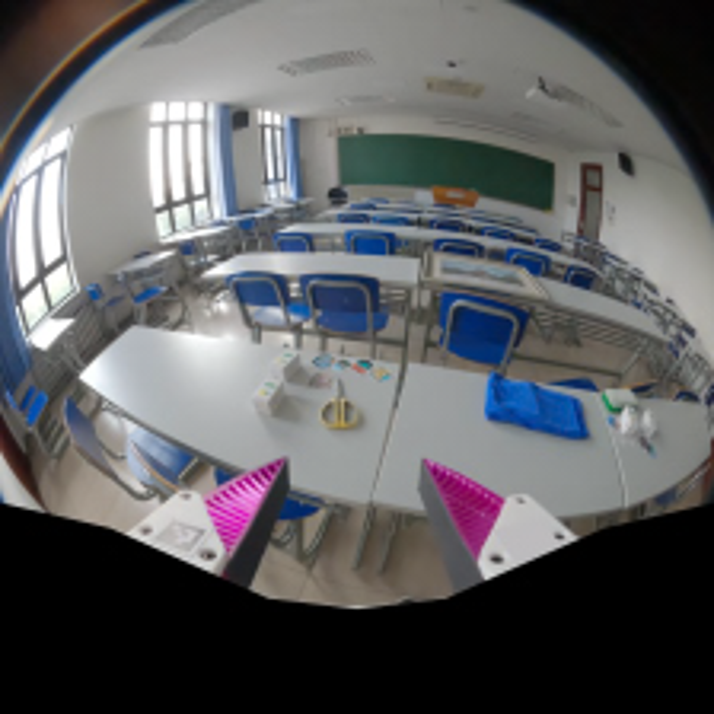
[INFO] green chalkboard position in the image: (441, 160)
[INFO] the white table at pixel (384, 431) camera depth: 1.8 feet
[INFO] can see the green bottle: no
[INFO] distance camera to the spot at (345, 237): 6.8 feet
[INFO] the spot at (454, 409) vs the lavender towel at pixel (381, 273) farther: not in frame
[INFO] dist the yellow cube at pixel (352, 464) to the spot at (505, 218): not found
